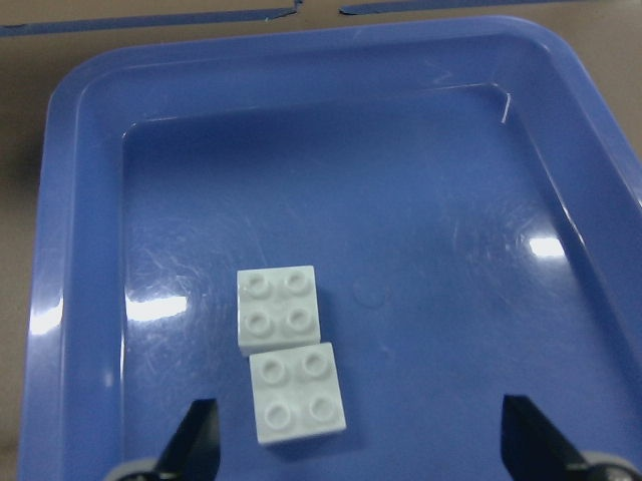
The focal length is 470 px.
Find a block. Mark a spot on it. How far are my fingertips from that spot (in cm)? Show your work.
Where the fingertips would meet: at (357, 408), depth: about 16.0 cm
Block: at (295, 381), depth: about 17.6 cm
Forward = object depth - fingertip depth = 17.6 - 16.0 = 1.6 cm
Right of the fingertips: about -2.2 cm
Down from the fingertips: about -0.4 cm
Distance = sqrt(forward^2 + right^2 + down^2) = sqrt(1.6^2 + (-2.2)^2 + (-0.4)^2) = 2.7 cm
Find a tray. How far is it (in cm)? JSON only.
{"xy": [444, 164], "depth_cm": 24.7}
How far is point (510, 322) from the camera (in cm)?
20.9
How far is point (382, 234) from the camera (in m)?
0.23
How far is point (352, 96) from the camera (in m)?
0.27
